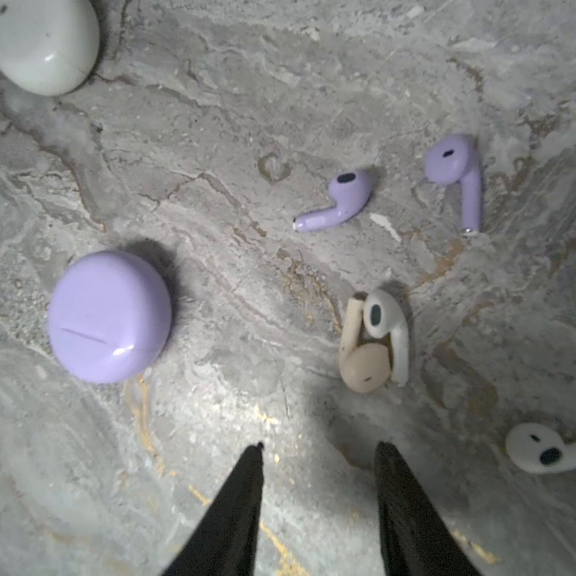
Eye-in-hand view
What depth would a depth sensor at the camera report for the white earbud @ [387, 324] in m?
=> 0.109 m
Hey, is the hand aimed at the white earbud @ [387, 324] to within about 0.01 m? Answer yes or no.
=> no
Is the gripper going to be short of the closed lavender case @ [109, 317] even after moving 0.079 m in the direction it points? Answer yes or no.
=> no
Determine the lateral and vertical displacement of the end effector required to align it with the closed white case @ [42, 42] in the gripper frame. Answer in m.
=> 0.116 m left, 0.111 m up
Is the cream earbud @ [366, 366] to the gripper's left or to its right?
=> right
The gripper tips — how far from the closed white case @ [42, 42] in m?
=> 0.191 m
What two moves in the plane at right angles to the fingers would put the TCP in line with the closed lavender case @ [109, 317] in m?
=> 0.077 m left, 0.021 m up
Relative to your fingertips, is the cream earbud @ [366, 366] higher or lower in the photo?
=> higher
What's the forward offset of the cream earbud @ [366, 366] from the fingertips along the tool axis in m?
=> 0.030 m
